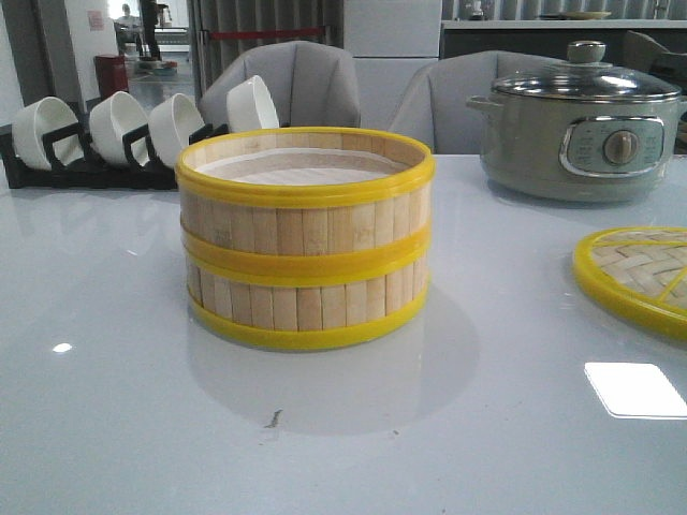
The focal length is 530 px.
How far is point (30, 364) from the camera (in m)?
0.39
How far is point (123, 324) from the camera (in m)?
0.45
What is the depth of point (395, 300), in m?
0.42
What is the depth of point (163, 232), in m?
0.63
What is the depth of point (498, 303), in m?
0.47
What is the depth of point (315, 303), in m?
0.39
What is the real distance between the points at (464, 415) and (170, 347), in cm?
22.8
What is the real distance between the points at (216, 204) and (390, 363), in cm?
17.2
